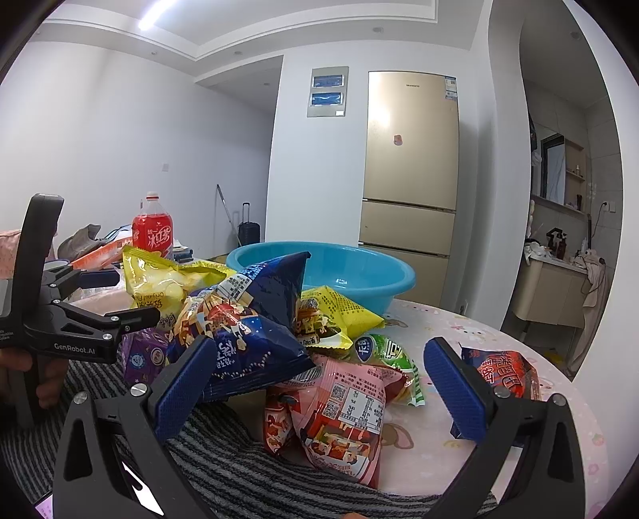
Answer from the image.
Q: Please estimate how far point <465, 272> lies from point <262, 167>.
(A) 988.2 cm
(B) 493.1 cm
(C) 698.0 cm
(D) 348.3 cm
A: (D) 348.3 cm
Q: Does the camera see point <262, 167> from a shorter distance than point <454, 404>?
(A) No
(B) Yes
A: (A) No
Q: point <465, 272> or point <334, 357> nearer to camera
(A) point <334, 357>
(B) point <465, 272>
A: (A) point <334, 357>
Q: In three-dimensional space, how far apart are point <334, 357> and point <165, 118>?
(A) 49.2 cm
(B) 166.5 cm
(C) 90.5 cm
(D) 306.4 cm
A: (D) 306.4 cm
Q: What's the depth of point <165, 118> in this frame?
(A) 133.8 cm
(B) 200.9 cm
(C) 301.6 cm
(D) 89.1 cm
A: (B) 200.9 cm
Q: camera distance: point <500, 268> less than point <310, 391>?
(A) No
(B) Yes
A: (A) No
